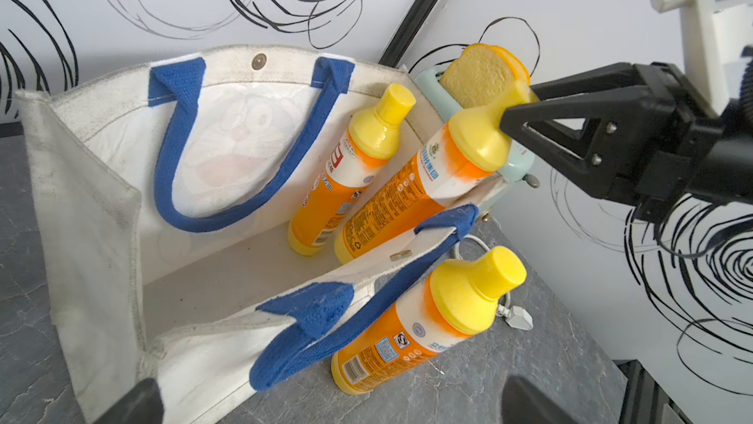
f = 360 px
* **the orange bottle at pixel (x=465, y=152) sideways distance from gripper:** Right: 101mm.
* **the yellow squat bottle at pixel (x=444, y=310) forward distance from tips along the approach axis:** 135mm.
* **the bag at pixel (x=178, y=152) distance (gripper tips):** 211mm.
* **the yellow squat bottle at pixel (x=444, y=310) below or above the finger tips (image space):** Above.
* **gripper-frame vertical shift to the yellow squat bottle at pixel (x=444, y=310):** Down: 108mm.
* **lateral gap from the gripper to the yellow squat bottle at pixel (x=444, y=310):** Right: 83mm.
